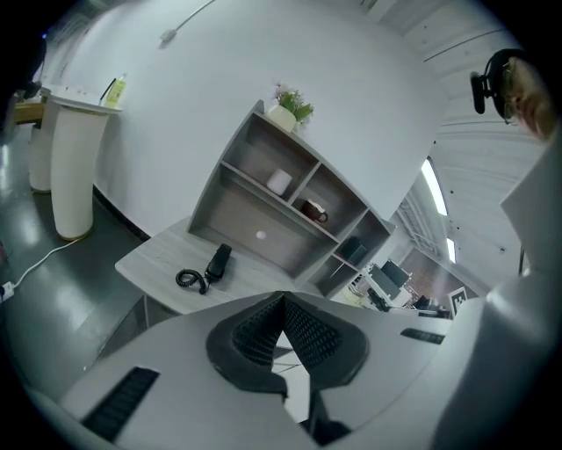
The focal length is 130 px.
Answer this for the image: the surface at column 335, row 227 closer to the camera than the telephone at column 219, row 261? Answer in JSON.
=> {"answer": false}
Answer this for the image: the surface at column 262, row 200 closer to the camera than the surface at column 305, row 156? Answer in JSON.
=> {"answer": false}
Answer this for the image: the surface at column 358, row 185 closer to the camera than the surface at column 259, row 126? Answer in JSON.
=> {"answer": false}
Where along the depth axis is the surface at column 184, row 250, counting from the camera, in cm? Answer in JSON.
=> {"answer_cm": 42.8}
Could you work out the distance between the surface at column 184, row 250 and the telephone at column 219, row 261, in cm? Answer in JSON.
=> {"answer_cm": 15.1}
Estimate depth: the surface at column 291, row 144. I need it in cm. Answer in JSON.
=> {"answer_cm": 47.7}
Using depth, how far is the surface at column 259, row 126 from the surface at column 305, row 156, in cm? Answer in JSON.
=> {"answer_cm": 23.2}
